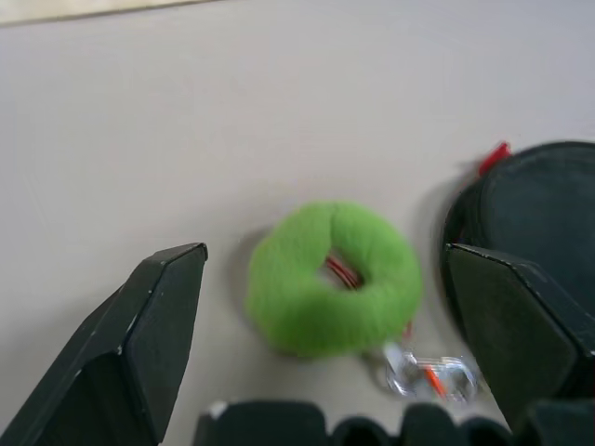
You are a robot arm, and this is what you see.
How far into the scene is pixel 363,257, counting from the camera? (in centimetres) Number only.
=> 14.7
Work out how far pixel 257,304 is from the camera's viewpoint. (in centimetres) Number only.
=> 13.3
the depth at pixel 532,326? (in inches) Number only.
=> 2.7
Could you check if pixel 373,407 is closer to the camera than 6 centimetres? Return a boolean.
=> false
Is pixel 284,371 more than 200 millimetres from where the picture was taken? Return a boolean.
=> false
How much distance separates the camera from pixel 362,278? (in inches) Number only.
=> 5.9
